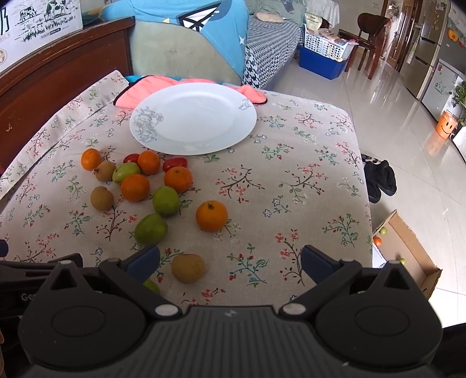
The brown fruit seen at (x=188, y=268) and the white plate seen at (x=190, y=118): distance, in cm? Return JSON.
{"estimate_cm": 24.6}
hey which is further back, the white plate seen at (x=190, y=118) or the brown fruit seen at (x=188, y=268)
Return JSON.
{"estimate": "white plate"}
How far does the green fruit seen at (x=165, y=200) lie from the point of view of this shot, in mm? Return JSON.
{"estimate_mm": 211}
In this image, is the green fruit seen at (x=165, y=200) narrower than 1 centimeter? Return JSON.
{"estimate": false}
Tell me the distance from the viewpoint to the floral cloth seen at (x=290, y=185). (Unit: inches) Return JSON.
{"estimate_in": 10.5}
